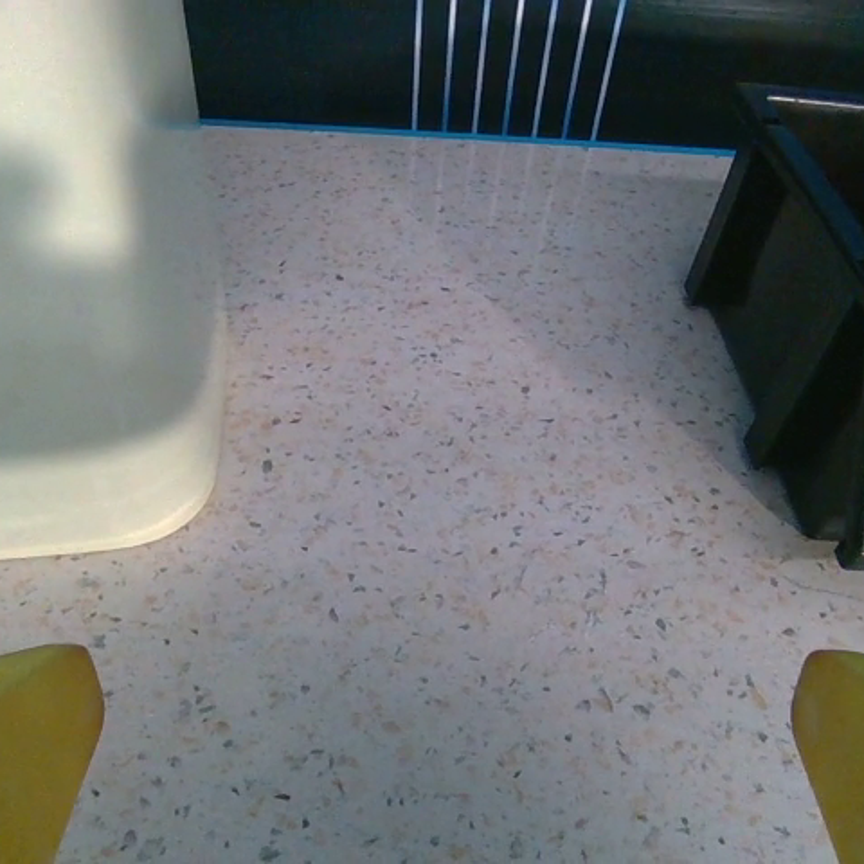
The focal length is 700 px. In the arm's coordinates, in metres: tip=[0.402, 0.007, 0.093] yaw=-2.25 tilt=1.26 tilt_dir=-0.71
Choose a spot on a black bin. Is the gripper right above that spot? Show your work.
Black bin: pixel (823, 364)
Where the gripper would land: (412, 857)
Gap right in the picture: about 0.108 m
Gap up in the picture: about 0.110 m
Picture right, in the arm's axes = (cos(yaw), sin(yaw)) = (cos(-2.25), sin(-2.25)) = (-0.628, -0.778)
Picture up, in the arm's axes = (-sin(yaw), cos(yaw)) = (0.778, -0.628)
Move = gap right * picture right + gap up * picture up = 0.108 * (-0.628, -0.778) + 0.110 * (0.778, -0.628) = (0.018, -0.153) m
Goal = tip + move = (0.402, 0.007) + (0.018, -0.153) = (0.420, -0.146) m
Length of the move = sqrt(0.018^2 + (-0.153)^2) = 0.154 m
Lined up (within 0.02 m)? 0.154 >= 0.02, so no
